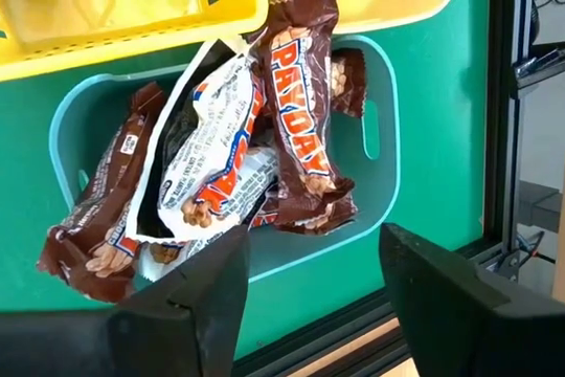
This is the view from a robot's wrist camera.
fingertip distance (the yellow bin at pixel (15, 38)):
16 cm
